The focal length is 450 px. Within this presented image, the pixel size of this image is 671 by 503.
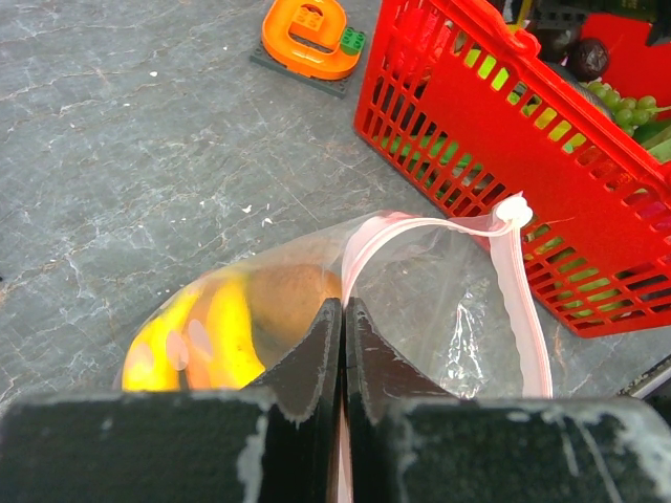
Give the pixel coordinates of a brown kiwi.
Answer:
(295,297)

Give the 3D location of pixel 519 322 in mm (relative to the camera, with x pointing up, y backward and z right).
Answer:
(-32, -200, 82)

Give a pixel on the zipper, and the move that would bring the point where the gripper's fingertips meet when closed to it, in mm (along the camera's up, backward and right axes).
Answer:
(524,314), offset (-9, -48, 81)

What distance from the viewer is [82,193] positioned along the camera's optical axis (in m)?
0.44

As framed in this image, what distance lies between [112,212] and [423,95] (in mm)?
323

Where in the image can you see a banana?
(232, 333)

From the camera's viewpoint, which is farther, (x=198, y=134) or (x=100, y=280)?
(x=198, y=134)

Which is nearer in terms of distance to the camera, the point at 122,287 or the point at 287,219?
the point at 122,287

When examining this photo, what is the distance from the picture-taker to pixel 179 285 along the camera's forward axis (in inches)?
16.95

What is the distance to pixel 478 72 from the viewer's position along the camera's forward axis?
0.40 metres

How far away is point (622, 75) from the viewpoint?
55.4cm

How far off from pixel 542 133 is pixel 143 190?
38.0cm

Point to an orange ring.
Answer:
(309,31)

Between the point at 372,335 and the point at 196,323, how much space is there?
22.9 centimetres

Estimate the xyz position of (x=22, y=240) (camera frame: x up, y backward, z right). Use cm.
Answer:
(1.0, -41.2, -28.1)

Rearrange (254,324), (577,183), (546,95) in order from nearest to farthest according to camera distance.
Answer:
(254,324) < (546,95) < (577,183)

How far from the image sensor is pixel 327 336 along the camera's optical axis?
0.11 metres

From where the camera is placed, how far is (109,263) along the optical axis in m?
0.42

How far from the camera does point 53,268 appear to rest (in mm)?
409

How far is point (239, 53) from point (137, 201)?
24.4 centimetres

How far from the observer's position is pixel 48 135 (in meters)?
0.46
